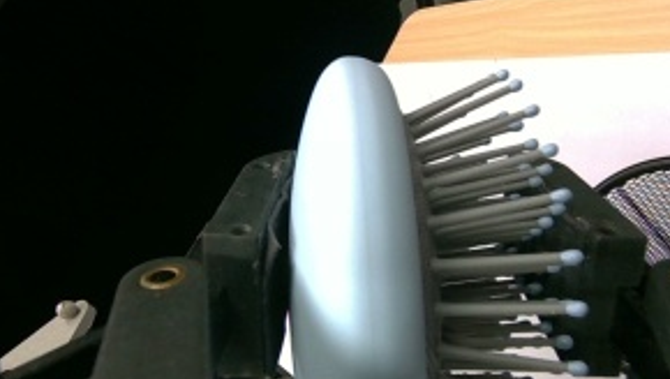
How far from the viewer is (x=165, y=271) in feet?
0.233

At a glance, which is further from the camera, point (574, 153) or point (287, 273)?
point (574, 153)

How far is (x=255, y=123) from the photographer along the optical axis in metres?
1.308

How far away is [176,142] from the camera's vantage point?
1.195 meters

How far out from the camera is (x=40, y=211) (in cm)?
105.6

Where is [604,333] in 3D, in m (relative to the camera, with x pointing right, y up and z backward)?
(0.041, -0.022, -0.076)

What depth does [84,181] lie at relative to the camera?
109.1 cm

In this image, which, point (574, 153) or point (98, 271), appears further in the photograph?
point (98, 271)

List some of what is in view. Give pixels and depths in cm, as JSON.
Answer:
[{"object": "bristles", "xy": [495, 229], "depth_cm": 8.4}]

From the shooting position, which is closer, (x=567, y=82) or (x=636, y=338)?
(x=636, y=338)

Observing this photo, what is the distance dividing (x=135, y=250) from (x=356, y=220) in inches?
47.78

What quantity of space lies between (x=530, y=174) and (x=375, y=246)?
35 millimetres

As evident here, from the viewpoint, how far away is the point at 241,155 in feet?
4.272

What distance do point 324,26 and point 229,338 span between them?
4.623 ft

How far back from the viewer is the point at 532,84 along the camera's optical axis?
403 millimetres

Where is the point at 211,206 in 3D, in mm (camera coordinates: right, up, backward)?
(-306, -42, -1273)

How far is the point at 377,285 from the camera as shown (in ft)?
0.222

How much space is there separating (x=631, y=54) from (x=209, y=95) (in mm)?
1024
